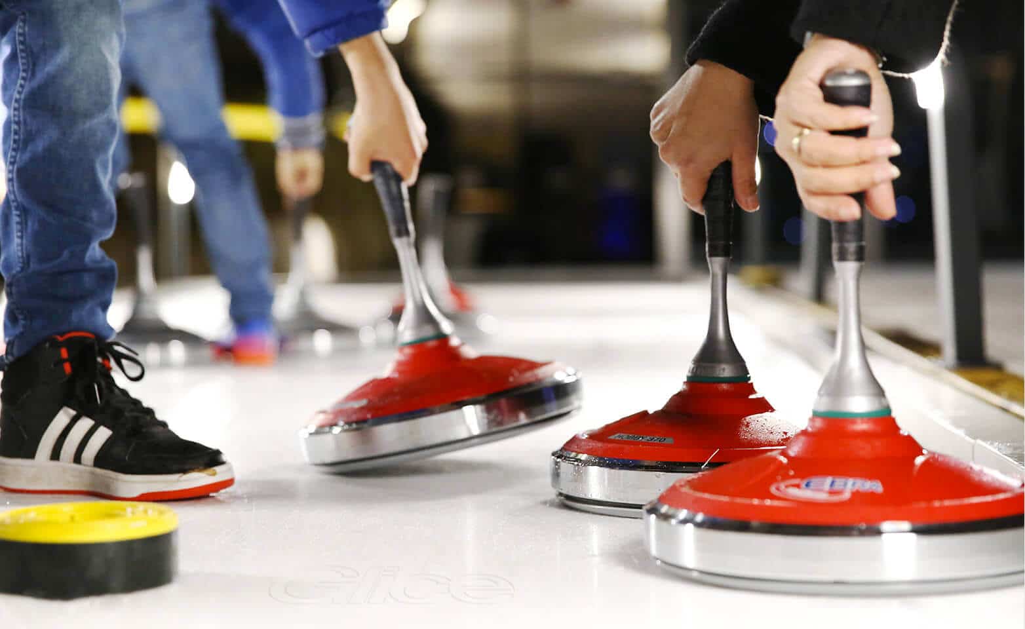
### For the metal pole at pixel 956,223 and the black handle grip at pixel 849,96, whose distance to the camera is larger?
The metal pole is further away.

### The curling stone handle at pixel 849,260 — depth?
Around 4.4 ft.

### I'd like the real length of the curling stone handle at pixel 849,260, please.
Around 0.8 ft long.

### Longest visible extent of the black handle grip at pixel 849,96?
I make the black handle grip at pixel 849,96 about 0.4 ft.

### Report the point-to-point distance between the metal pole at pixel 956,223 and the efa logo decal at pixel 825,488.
About 3.9 ft.

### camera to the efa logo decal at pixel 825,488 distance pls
Its depth is about 4.4 ft.

